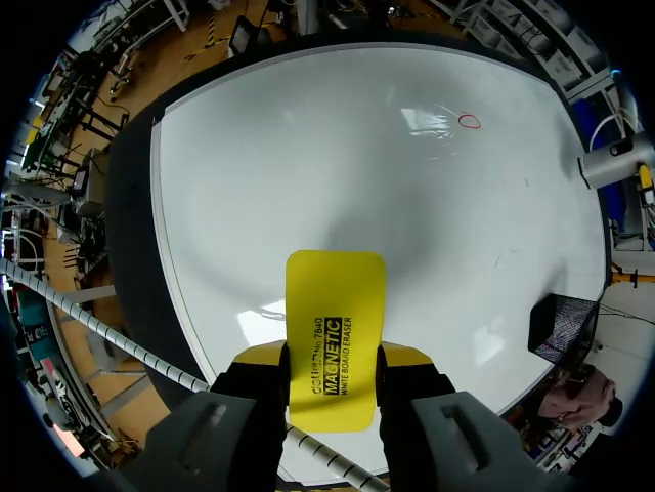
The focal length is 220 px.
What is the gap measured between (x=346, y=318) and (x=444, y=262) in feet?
0.449

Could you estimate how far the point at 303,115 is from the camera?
0.597ft

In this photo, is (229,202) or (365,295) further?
(229,202)

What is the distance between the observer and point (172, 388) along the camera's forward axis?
0.586 ft

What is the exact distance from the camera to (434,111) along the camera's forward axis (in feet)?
0.610

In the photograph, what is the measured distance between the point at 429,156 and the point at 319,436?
32.9 centimetres

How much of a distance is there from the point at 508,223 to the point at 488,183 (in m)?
0.052

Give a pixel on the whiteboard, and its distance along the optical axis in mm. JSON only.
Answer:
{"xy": [308, 174], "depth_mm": 182}

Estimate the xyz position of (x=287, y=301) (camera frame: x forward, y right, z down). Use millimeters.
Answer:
(94, -21, 23)

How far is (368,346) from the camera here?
0.298 feet

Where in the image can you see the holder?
(562, 326)

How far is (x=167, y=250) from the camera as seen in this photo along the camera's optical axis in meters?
0.177

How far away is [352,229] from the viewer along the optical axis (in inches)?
7.21

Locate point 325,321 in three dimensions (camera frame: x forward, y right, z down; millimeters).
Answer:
(93, -3, 31)

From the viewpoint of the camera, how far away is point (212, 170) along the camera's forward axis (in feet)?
0.588

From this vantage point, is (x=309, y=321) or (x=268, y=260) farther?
(x=268, y=260)

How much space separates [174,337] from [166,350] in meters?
0.028

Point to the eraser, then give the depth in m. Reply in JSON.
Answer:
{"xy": [333, 339], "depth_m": 0.092}

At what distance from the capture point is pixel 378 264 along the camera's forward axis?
0.323ft

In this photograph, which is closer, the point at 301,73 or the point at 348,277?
the point at 348,277
